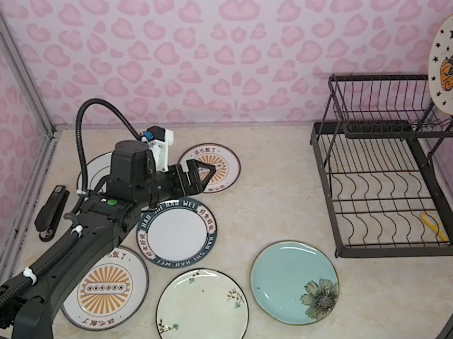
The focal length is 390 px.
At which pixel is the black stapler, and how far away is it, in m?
(59, 196), 1.038 m
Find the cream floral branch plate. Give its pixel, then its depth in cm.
(202, 316), 85.5 cm
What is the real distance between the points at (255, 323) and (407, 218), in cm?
46.7
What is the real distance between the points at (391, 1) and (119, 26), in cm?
68.2
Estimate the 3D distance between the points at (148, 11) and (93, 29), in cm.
15.6
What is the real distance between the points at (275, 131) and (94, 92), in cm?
56.0
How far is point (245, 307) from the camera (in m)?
0.85
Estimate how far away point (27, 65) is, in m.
1.09
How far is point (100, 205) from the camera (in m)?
0.62
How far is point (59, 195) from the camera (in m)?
1.04
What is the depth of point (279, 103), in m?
1.20
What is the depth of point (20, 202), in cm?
111.3
